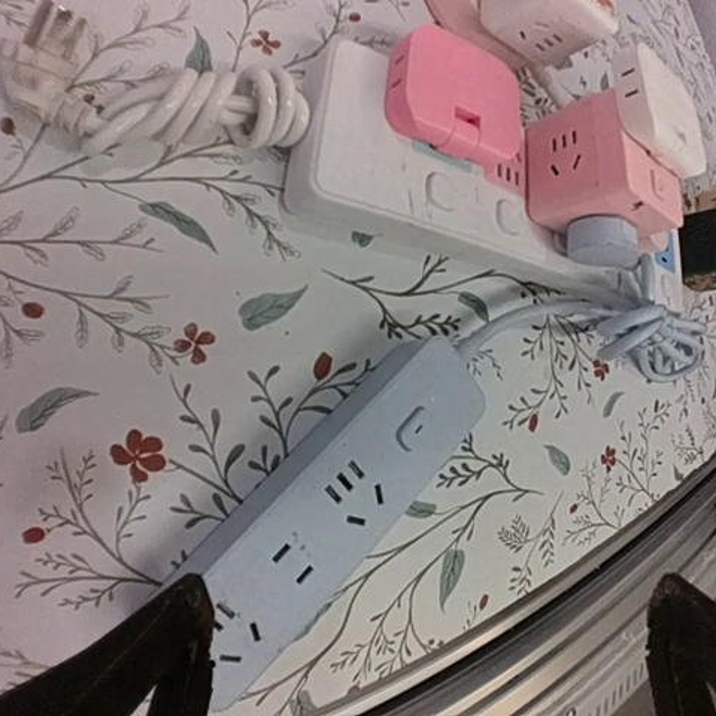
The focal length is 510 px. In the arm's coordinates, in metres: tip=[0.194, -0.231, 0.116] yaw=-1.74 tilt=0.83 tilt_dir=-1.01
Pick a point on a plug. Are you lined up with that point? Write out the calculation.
Plug: pixel (41, 63)
Spot straight below the gripper: (270, 522)
Offset right in the picture ≈ -0.098 m
Offset up in the picture ≈ 0.161 m
Picture right, in the arm's axes = (cos(yaw), sin(yaw)) = (cos(-1.74), sin(-1.74)) = (-0.168, -0.986)
Picture up, in the arm's axes = (-sin(yaw), cos(yaw)) = (0.986, -0.168)
Move = offset right * picture right + offset up * picture up = -0.098 * (-0.168, -0.986) + 0.161 * (0.986, -0.168) = (0.175, 0.070) m
Target = tip + move = (0.194, -0.231) + (0.175, 0.070) = (0.369, -0.161) m
Distance to move = sqrt(0.175^2 + 0.070^2) = 0.188 m
Lined up (within 0.02 m)? 0.188 >= 0.02, so no
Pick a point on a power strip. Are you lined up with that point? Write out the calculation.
Power strip: pixel (282, 552)
Spot straight below the gripper: (270, 522)
Offset right in the picture ≈ 0.004 m
Offset up in the picture ≈ -0.011 m
Picture right, in the arm's axes = (cos(yaw), sin(yaw)) = (cos(-1.74), sin(-1.74)) = (-0.168, -0.986)
Picture up, in the arm's axes = (-sin(yaw), cos(yaw)) = (0.986, -0.168)
Move = offset right * picture right + offset up * picture up = 0.004 * (-0.168, -0.986) + (-0.011) * (0.986, -0.168) = (-0.012, -0.002) m
Target = tip + move = (0.194, -0.231) + (-0.012, -0.002) = (0.182, -0.233) m
Distance to move = sqrt((-0.012)^2 + (-0.002)^2) = 0.012 m
Lined up (within 0.02 m)? 0.012 < 0.02, so yes
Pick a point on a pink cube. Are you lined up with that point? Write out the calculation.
Pink cube: pixel (588, 170)
Spot straight below the gripper: (270, 522)
Offset right in the picture ≈ 0.130 m
Offset up in the picture ≈ 0.147 m
Picture right, in the arm's axes = (cos(yaw), sin(yaw)) = (cos(-1.74), sin(-1.74)) = (-0.168, -0.986)
Picture up, in the arm's axes = (-sin(yaw), cos(yaw)) = (0.986, -0.168)
Move = offset right * picture right + offset up * picture up = 0.130 * (-0.168, -0.986) + 0.147 * (0.986, -0.168) = (0.123, -0.153) m
Target = tip + move = (0.194, -0.231) + (0.123, -0.153) = (0.317, -0.384) m
Distance to move = sqrt(0.123^2 + (-0.153)^2) = 0.196 m
Lined up (within 0.02 m)? 0.196 >= 0.02, so no
